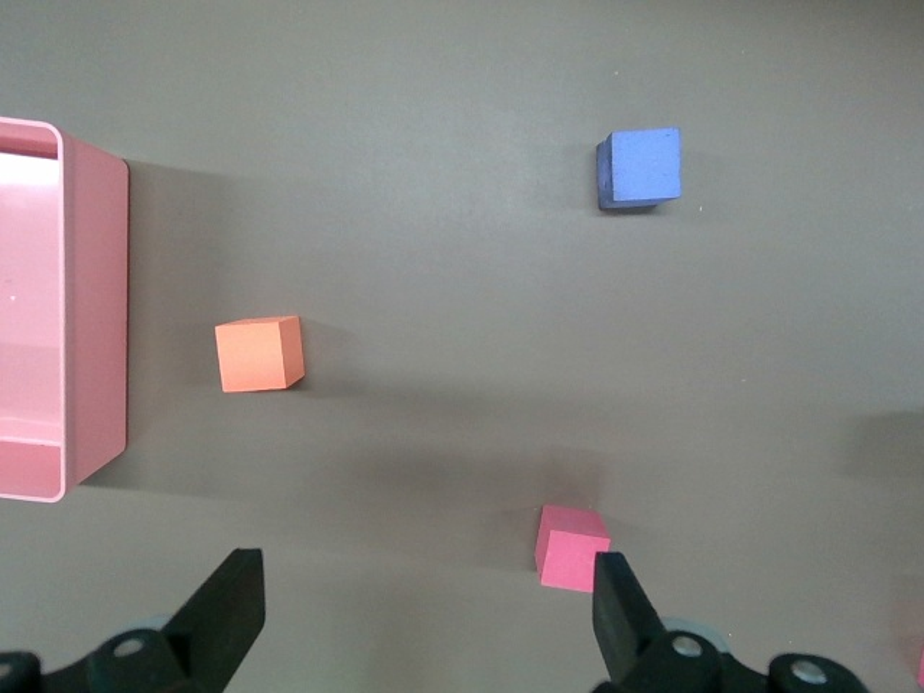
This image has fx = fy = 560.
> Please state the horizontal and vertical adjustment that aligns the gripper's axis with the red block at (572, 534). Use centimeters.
right 11.2 cm / down 14.5 cm
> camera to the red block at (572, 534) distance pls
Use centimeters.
approximately 53.7 cm
